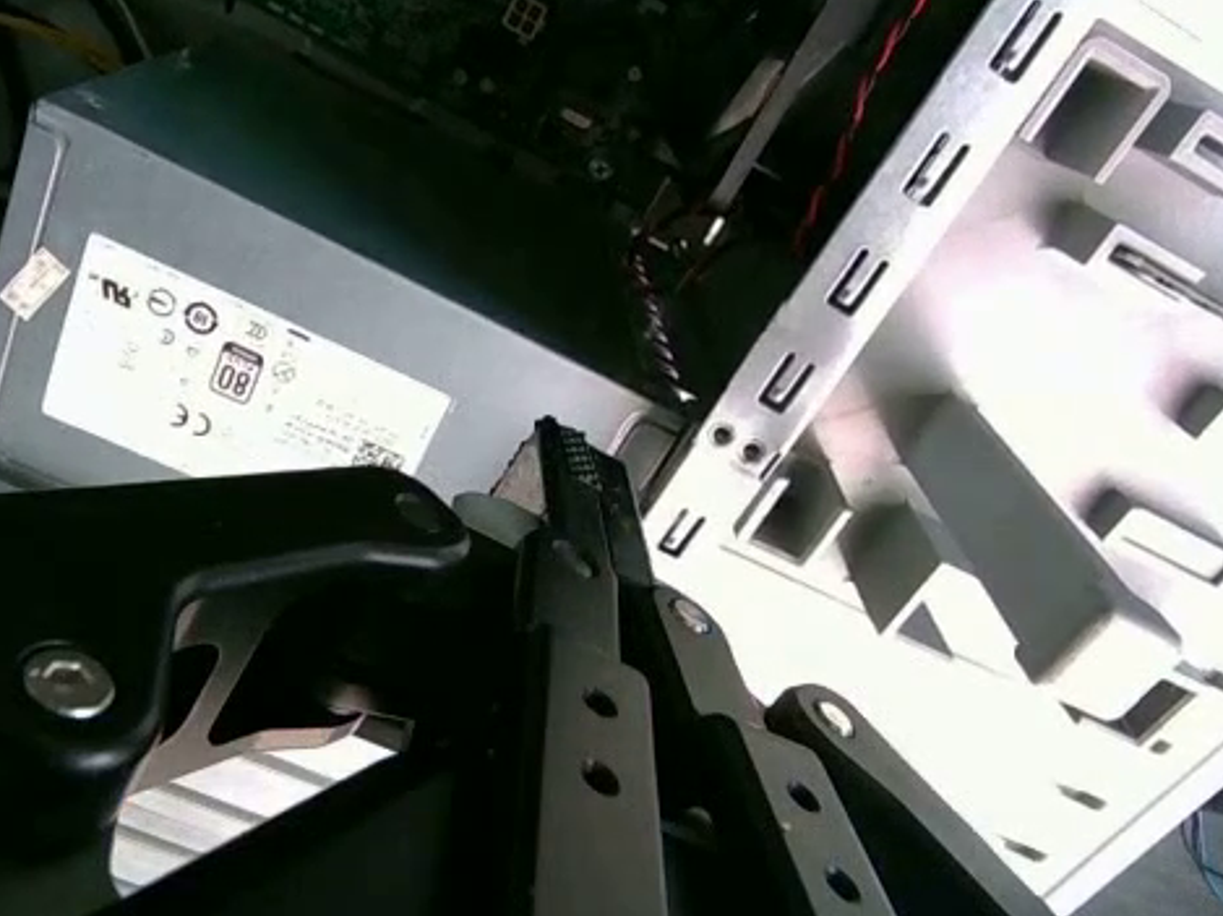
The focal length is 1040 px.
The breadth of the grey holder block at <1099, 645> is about 3 cm.
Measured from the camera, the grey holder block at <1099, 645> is 25 cm away.
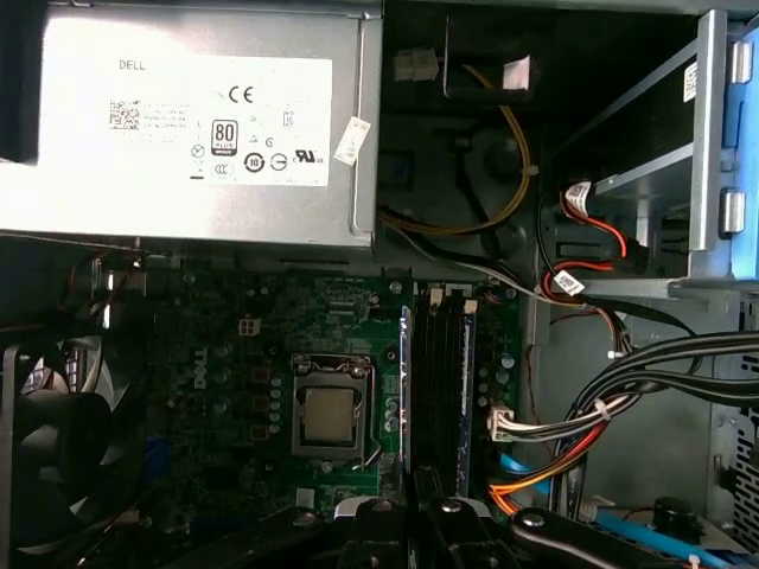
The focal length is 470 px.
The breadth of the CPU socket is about 5 cm.
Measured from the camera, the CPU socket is 29 cm away.
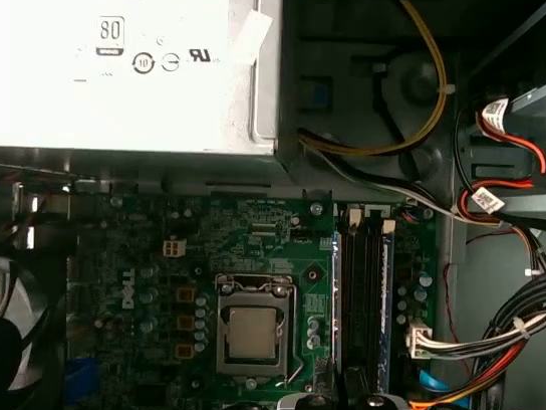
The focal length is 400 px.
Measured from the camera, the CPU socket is 26 cm away.
